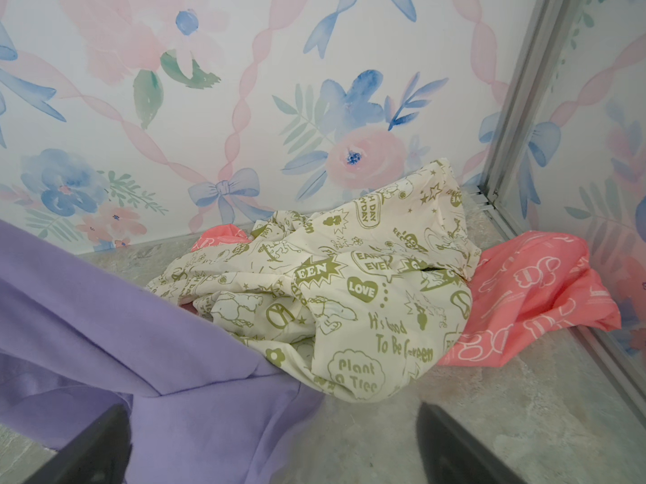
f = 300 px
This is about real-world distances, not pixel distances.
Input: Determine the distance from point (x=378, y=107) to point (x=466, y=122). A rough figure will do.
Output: 158mm
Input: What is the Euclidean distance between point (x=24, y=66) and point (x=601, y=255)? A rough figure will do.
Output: 846mm
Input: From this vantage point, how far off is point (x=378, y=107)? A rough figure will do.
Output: 522mm
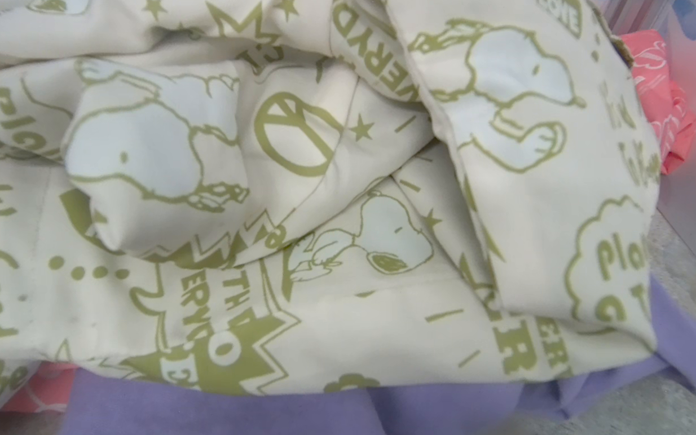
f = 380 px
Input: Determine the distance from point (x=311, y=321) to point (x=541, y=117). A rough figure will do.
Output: 82mm
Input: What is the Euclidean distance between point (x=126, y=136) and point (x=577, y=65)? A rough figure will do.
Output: 120mm
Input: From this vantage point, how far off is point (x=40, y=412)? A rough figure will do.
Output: 159mm
